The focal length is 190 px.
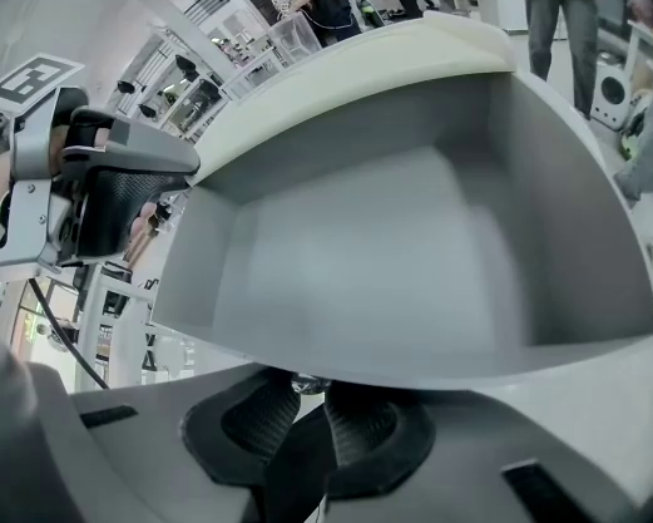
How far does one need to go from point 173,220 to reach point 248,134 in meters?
3.222

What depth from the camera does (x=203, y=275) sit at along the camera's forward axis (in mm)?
151

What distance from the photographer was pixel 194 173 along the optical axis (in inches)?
5.10

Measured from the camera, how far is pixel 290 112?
0.315 ft

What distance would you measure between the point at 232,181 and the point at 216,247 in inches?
2.51

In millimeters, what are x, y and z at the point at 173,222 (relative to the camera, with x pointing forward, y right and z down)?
(2361, -2328, -608)

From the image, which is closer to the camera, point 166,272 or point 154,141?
point 154,141

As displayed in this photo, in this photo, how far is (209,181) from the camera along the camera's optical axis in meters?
0.147

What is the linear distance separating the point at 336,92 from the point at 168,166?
125 millimetres

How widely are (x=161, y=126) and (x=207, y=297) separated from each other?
3.113 metres

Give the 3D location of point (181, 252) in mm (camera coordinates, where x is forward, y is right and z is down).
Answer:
(136, -124, -8)

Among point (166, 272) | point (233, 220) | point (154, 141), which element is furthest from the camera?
point (233, 220)

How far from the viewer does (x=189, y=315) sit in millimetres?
139

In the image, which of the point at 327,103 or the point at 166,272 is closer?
the point at 327,103

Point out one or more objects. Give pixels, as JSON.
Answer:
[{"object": "knob", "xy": [300, 385]}, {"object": "drawer", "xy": [411, 258]}]

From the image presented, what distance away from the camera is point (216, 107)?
1786 millimetres

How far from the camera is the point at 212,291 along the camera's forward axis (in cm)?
15.7

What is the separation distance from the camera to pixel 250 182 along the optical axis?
5.99 inches
